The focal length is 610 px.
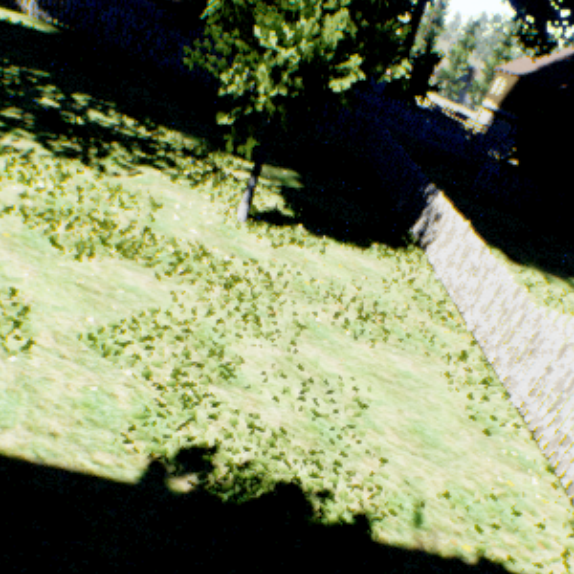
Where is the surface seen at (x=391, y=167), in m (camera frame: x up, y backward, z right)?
(3.64, -20.34, 3.36)

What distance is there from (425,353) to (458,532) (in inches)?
161

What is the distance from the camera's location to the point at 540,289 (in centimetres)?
1629

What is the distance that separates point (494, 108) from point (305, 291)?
68800 millimetres

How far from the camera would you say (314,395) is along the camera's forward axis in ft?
24.2

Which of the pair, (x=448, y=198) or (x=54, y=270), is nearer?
(x=54, y=270)

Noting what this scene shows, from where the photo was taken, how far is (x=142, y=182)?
1267cm

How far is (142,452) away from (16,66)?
47.1ft

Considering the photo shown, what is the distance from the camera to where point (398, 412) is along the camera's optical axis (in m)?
7.71

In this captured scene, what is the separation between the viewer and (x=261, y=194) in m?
14.5

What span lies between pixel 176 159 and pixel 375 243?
16.9 feet

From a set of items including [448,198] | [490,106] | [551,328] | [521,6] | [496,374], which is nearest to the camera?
[551,328]

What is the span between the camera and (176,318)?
7753 mm

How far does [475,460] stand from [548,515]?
1.05 metres

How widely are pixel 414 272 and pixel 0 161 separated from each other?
26.5 ft

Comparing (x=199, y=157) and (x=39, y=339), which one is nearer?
(x=39, y=339)

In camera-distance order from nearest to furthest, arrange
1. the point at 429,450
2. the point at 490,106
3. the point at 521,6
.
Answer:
the point at 429,450 → the point at 521,6 → the point at 490,106

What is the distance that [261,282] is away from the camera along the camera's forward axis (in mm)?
9886

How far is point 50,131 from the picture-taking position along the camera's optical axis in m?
13.6

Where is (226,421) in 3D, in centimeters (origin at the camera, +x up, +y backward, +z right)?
(-142, -626, -62)

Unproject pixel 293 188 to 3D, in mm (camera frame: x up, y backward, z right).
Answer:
(2385, -16364, 208)

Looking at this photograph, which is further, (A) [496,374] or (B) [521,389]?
(A) [496,374]

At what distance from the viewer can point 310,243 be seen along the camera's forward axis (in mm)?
12516
